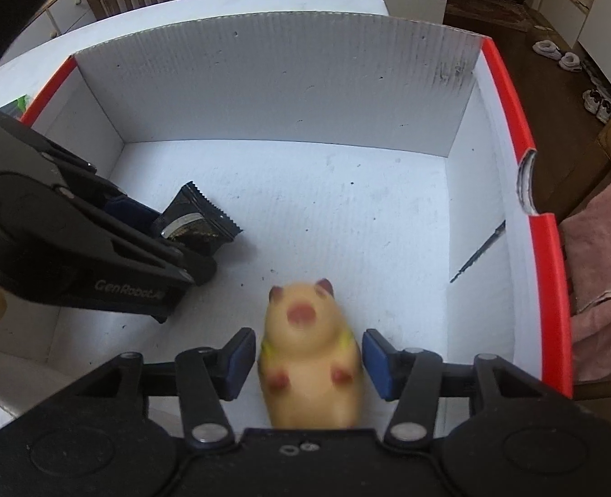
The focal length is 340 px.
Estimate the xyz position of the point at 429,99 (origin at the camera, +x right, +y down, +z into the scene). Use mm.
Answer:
(76, -92, 185)

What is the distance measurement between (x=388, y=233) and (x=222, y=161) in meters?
0.130

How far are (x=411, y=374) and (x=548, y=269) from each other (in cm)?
5.4

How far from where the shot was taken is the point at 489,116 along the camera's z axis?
13.4cm

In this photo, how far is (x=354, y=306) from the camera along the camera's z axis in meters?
0.187

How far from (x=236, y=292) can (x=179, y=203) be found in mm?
65

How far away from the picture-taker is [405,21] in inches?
5.59

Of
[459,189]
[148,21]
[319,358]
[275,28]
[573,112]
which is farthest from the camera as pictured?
[573,112]

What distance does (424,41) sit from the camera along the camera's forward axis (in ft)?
0.491

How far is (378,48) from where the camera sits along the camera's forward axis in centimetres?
16.1

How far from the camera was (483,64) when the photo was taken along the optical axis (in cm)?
13.8

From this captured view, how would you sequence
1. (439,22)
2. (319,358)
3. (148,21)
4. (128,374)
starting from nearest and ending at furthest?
(128,374), (319,358), (148,21), (439,22)

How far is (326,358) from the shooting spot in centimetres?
11.9

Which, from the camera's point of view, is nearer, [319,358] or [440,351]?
[319,358]

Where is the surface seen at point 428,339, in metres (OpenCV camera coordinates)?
(0.069, 0.051, 0.176)

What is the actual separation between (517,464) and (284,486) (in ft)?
0.133

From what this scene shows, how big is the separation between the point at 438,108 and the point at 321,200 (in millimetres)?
98

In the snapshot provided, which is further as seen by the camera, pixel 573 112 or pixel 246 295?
pixel 573 112

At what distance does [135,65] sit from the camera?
0.184 m

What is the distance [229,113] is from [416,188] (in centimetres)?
14.0

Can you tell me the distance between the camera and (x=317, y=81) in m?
0.190

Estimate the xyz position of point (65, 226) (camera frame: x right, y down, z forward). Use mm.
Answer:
(-74, -7, 85)

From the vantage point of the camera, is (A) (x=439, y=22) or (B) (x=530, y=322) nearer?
(B) (x=530, y=322)
